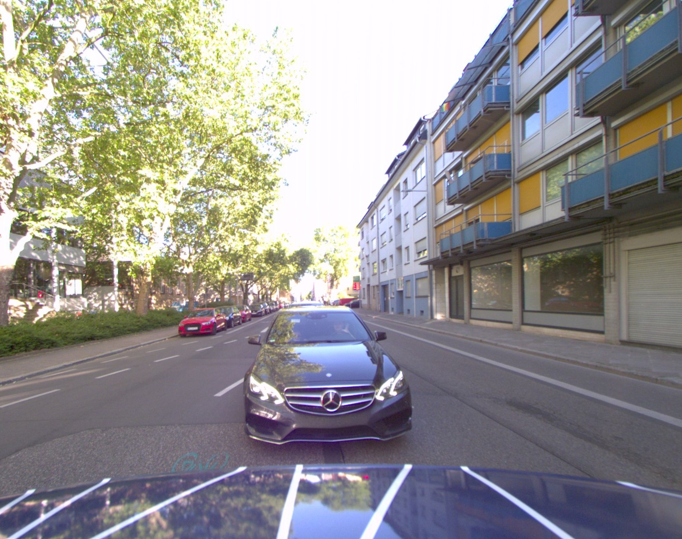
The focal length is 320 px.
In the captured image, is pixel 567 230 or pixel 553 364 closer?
pixel 553 364

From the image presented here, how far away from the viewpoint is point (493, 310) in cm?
1781

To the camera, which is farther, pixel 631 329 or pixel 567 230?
pixel 567 230

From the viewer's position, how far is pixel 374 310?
3949 cm

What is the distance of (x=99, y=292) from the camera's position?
3698 centimetres

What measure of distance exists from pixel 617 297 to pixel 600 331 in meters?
1.20

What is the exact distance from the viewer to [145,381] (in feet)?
21.4

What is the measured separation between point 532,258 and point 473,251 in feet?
8.22

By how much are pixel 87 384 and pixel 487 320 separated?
16060 mm

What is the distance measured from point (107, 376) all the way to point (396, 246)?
26.8m

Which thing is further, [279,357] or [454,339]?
[454,339]

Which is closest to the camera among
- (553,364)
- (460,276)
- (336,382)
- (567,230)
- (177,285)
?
(336,382)

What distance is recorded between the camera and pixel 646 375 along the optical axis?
7066 mm

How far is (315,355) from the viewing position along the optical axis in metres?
4.21

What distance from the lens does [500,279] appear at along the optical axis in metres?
18.1

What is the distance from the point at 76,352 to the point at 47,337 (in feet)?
3.48

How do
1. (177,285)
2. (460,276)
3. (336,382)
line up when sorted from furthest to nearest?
(177,285) → (460,276) → (336,382)

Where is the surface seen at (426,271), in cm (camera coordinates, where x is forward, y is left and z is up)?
(2353, -575, -27)

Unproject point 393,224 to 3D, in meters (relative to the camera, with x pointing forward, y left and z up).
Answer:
(32.32, -4.67, 4.12)

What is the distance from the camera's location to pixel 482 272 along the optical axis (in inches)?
707

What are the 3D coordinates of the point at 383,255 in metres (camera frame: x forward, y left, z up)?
(35.94, -4.28, 1.38)

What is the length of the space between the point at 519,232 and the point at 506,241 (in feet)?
4.45

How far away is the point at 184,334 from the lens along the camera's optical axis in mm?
14623
